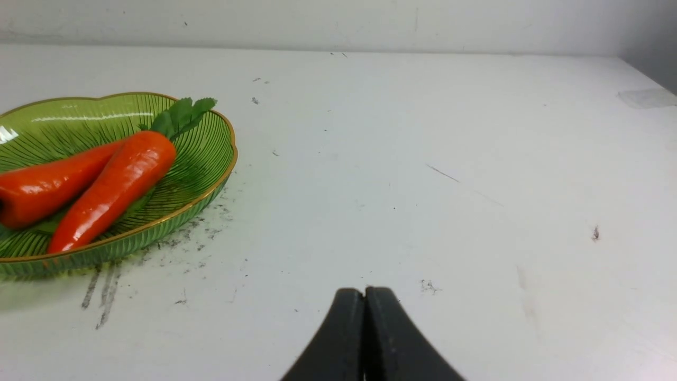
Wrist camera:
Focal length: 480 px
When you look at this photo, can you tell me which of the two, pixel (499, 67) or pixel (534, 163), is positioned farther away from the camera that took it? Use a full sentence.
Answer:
When pixel (499, 67) and pixel (534, 163) are compared by camera distance, the farther is pixel (499, 67).
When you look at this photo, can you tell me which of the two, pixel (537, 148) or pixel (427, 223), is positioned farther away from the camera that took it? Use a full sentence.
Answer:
When pixel (537, 148) and pixel (427, 223) are compared by camera distance, the farther is pixel (537, 148).
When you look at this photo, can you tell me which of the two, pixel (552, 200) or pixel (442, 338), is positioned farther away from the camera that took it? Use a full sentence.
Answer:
When pixel (552, 200) and pixel (442, 338) are compared by camera distance, the farther is pixel (552, 200).
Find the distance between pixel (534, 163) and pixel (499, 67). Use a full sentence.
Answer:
The real-world distance between pixel (534, 163) and pixel (499, 67) is approximately 0.274 metres.
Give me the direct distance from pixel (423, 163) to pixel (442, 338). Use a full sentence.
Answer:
The actual distance between pixel (423, 163) and pixel (442, 338) is close to 0.211 metres.
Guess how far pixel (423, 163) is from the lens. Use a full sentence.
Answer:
Pixel (423, 163) appears at a camera distance of 0.463 metres.
